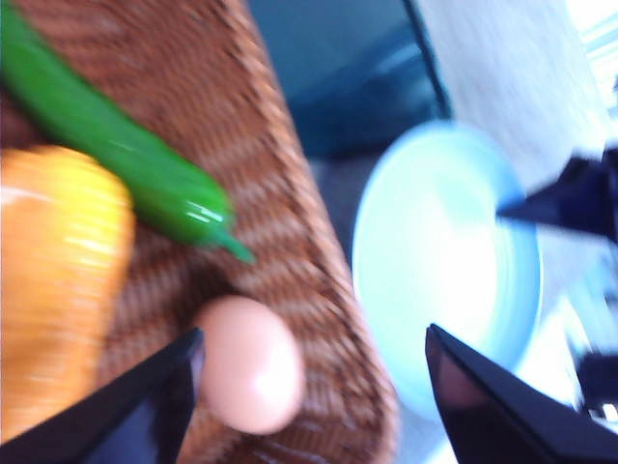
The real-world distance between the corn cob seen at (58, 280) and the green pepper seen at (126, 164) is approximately 5.7 centimetres.
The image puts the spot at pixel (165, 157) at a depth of 18.5 centimetres.
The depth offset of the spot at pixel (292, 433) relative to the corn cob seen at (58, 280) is 8.0 centimetres.
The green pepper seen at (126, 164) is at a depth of 17.6 centimetres.
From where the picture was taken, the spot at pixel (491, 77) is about 52.3 centimetres away.
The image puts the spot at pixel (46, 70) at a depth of 16.9 centimetres.
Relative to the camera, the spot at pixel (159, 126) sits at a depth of 22.2 centimetres.
